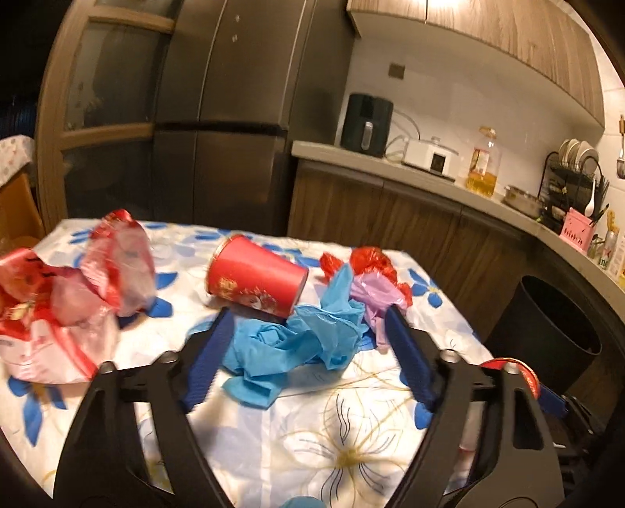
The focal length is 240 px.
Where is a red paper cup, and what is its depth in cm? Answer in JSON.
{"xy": [254, 281], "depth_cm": 20.6}
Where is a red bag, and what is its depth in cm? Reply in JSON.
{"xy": [372, 261], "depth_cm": 30.3}
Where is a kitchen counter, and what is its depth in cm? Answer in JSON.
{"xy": [429, 180], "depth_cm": 68.2}
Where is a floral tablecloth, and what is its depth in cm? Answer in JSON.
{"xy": [351, 449], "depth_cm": 11.8}
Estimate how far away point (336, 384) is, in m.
0.167
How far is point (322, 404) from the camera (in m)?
0.150
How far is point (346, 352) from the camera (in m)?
0.141
